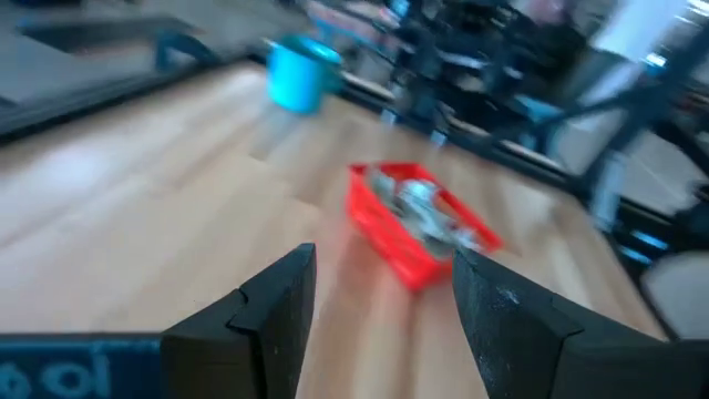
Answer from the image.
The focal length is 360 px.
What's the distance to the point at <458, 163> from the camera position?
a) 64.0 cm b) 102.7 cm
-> a)
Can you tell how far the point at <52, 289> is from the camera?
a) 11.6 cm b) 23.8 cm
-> b)
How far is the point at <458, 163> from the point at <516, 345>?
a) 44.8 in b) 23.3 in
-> b)
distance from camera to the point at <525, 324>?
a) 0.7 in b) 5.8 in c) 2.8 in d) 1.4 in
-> c)
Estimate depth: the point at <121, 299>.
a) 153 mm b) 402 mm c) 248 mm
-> c)
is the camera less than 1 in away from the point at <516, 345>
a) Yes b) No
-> b)
